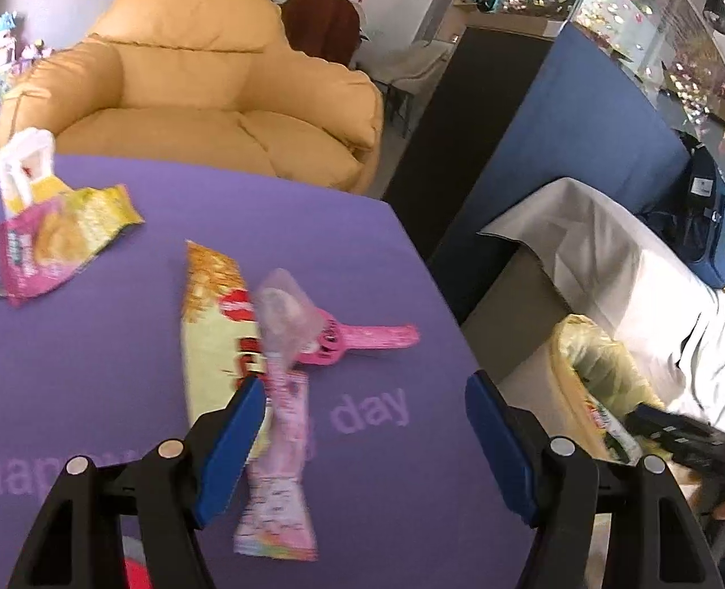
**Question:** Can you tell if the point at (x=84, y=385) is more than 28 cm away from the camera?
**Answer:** no

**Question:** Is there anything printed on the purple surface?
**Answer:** Yes, it has faint, lighter purple lettering, including the word "day".

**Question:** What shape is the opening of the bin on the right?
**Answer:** Rounded, like an oval

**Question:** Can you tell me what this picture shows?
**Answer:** A black two-fingered gripper hovers over a purple surface scattered with colourful wrappers and a pink item, with a tan leather-like seat and a lined bin in the background.

